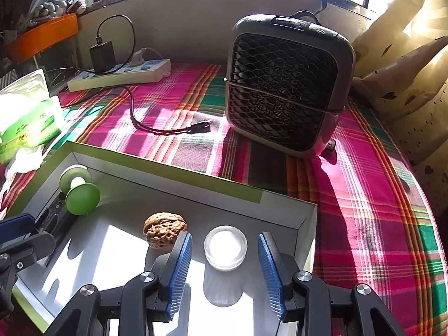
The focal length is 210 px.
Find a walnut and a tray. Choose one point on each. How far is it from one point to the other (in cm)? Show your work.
Walnut: pixel (164, 229), depth ~ 12.5 cm
Tray: pixel (305, 222), depth ~ 13.7 cm
Offset in the image plane ~ 9.5 cm
Depth offset = 13.7 - 12.5 = 1.2 cm
Distance = sqrt(offset in the image plane**2 + depth offset**2) = sqrt(9.5**2 + 1.2**2) = 9.6 cm
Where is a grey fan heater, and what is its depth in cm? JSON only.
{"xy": [288, 92], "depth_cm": 15.6}
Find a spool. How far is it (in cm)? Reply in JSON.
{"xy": [79, 194], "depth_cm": 13.7}
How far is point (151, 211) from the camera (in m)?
0.16
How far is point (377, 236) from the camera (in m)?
0.15
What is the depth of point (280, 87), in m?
0.16
